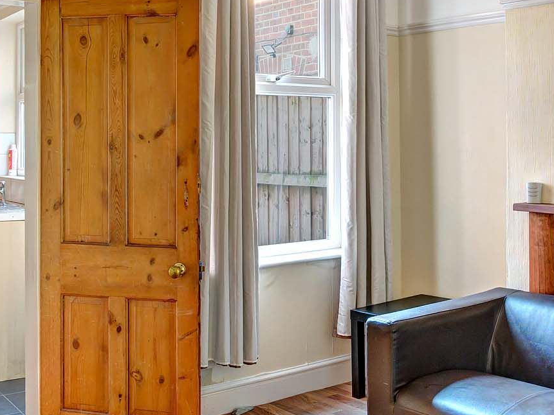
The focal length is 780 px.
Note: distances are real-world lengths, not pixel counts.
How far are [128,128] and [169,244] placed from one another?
1.79 ft

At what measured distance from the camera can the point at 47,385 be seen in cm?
368

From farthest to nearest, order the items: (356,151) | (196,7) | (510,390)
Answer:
1. (356,151)
2. (196,7)
3. (510,390)

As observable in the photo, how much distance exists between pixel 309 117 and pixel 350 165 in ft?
1.47

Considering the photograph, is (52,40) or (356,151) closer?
(52,40)

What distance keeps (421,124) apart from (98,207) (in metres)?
2.12

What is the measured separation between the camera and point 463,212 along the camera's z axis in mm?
4511

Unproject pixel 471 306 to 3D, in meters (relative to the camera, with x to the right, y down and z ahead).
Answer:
(0.87, 0.44, 3.36)

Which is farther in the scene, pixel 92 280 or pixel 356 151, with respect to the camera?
pixel 356 151

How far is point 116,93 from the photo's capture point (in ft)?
11.7

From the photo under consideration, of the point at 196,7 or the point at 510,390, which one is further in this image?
the point at 196,7

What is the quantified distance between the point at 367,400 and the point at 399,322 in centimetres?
43

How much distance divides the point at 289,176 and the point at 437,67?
1110 mm

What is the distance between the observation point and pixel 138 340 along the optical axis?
11.5 ft

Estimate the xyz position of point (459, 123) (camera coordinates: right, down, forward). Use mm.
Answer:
(1092, -496, 4543)

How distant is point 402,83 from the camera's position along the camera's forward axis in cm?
490

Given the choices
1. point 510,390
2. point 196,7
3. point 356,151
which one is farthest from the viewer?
point 356,151

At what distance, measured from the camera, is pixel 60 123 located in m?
3.66

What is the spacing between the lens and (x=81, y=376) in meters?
3.63

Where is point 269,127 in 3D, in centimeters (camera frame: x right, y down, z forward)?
(-2, -46, 458)

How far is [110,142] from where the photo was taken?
3577 millimetres

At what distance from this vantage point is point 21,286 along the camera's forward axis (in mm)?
5018

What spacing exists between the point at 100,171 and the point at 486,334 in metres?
1.87
